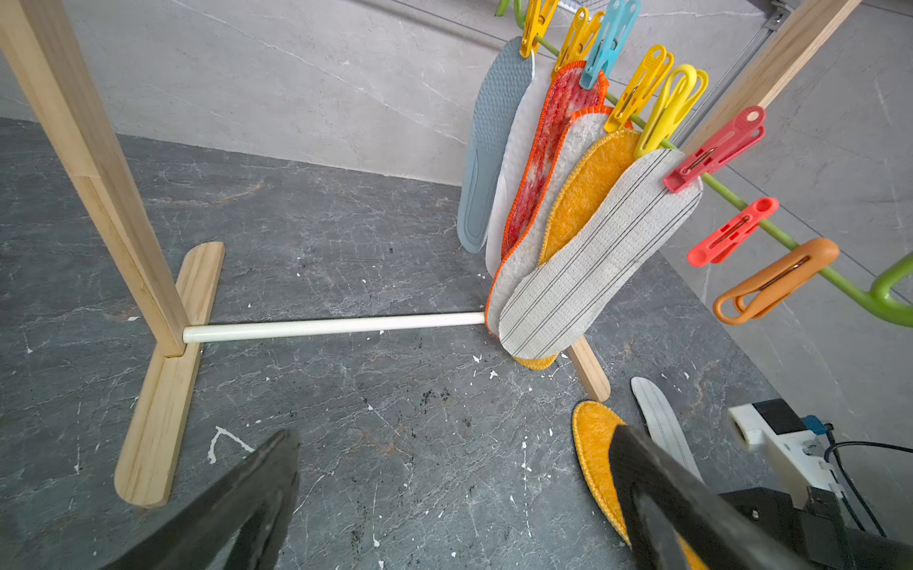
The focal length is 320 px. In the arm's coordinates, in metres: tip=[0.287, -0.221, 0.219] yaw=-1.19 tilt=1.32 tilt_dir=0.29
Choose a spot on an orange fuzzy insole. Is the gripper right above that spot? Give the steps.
Orange fuzzy insole: at (594, 422)
Spot straight below the gripper: (360, 564)
Offset right in the image ≈ 0.226 m
Offset up in the image ≈ 0.120 m
Image right, in the arm's axes = (cos(yaw), sin(yaw)) = (cos(-1.19), sin(-1.19)) = (0.372, -0.928)
Image up, in the arm's axes = (-sin(yaw), cos(yaw)) = (0.928, 0.372)
Move = offset right × image right + offset up × image up = 0.226 × (0.372, -0.928) + 0.120 × (0.928, 0.372) = (0.195, -0.165) m
Target = tip + move = (0.287, -0.221) + (0.195, -0.165) = (0.482, -0.386) m
Distance to move = √(0.195² + (-0.165)²) = 0.255 m
Lined up (within 0.02 m)? 0.255 ≥ 0.02, so no
